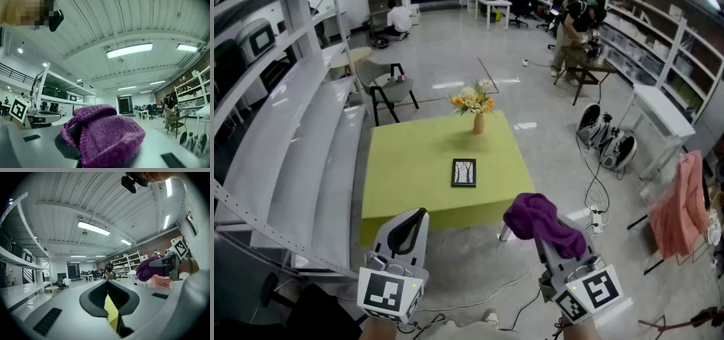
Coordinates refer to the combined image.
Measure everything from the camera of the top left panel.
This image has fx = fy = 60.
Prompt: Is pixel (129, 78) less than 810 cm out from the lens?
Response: yes

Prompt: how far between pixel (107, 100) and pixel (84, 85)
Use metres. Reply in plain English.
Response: From pixel (107, 100) to pixel (84, 85) it is 3.616 m.

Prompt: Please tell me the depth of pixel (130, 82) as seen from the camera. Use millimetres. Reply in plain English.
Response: The depth of pixel (130, 82) is 4372 mm.

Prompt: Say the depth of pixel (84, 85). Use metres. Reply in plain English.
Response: In camera coordinates, pixel (84, 85) has a depth of 2.904 m.

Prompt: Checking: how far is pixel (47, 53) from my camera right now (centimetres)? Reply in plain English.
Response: Pixel (47, 53) lies at roughly 124.2 cm from the camera.

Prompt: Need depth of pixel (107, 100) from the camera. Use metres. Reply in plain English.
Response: The camera sees pixel (107, 100) at a depth of 5.897 m.

